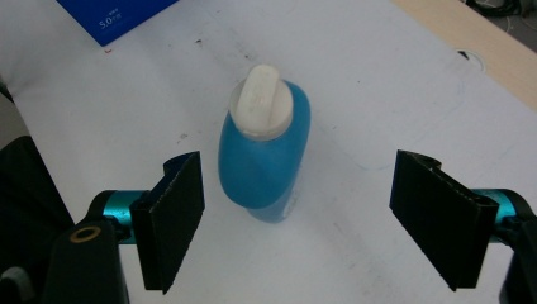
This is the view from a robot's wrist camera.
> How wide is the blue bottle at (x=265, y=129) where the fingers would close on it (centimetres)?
4.9 centimetres.
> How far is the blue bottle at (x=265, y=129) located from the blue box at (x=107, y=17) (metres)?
0.360 metres.
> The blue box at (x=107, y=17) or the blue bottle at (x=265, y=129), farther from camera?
The blue box.
